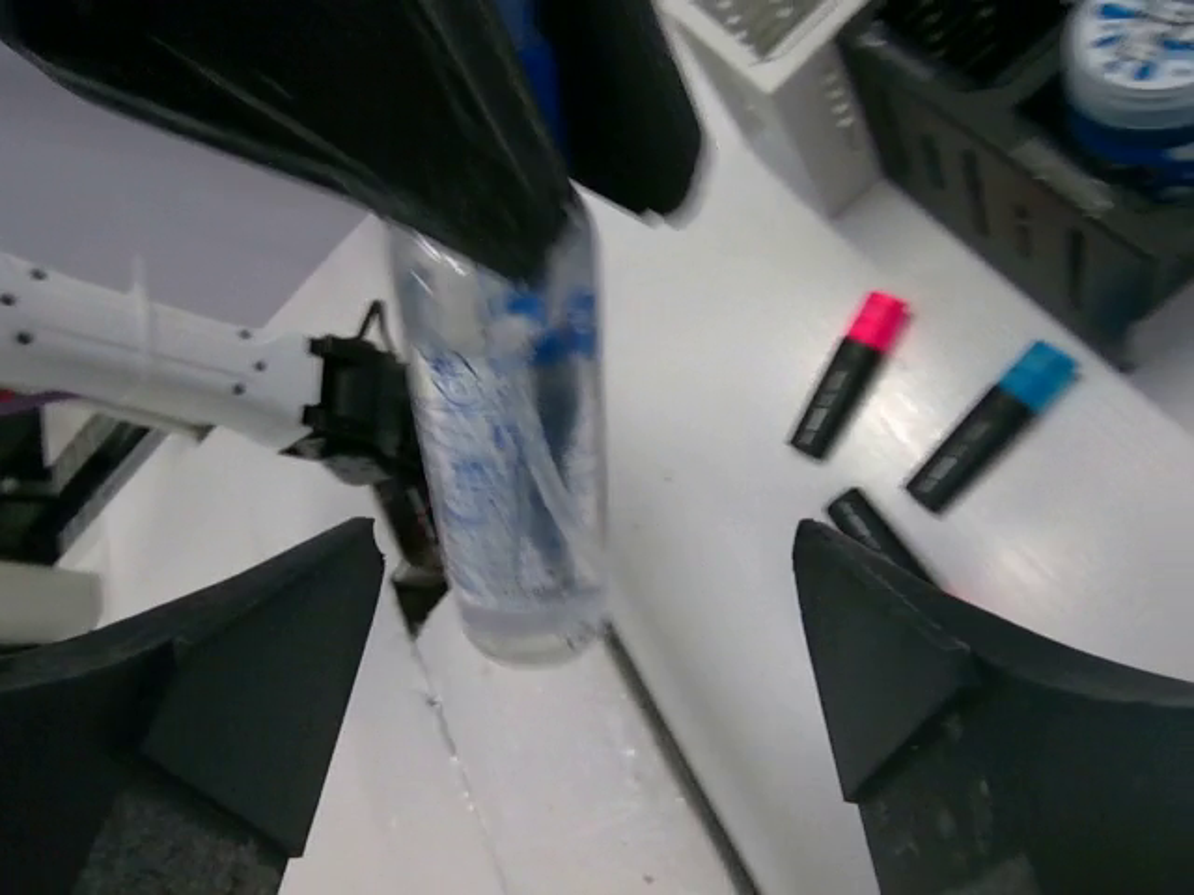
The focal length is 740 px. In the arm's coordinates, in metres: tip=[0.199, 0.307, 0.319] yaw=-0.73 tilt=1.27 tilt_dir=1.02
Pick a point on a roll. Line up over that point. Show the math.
Roll: at (1129, 66)
Spot straight below the gripper: (584, 536)
Gap right in the image: about 0.136 m
Gap up in the image: about 0.177 m
Image right, in the arm's axes = (cos(yaw), sin(yaw)) = (cos(-0.73), sin(-0.73)) = (0.745, -0.667)
Image up, in the arm's axes = (-sin(yaw), cos(yaw)) = (0.667, 0.745)
Move = gap right * image right + gap up * image up = 0.136 * (0.745, -0.667) + 0.177 * (0.667, 0.745) = (0.219, 0.041) m
New position = tip + move = (0.199, 0.307) + (0.219, 0.041) = (0.418, 0.348) m
Distance to move = sqrt(0.219^2 + 0.041^2) = 0.223 m
Lined up already (within 0.02 m)? 0.223 >= 0.02, so no
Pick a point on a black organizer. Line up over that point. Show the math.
Black organizer: at (971, 168)
Spot straight below the gripper: (584, 536)
Gap right in the image: about 0.084 m
Gap up in the image: about 0.205 m
Image right, in the arm's axes = (cos(yaw), sin(yaw)) = (cos(-0.73), sin(-0.73)) = (0.745, -0.667)
Image up, in the arm's axes = (-sin(yaw), cos(yaw)) = (0.667, 0.745)
Move = gap right * image right + gap up * image up = 0.084 * (0.745, -0.667) + 0.205 * (0.667, 0.745) = (0.199, 0.097) m
New position = tip + move = (0.199, 0.307) + (0.199, 0.097) = (0.398, 0.404) m
Distance to move = sqrt(0.199^2 + 0.097^2) = 0.221 m
Lined up already (within 0.02 m)? 0.221 >= 0.02, so no
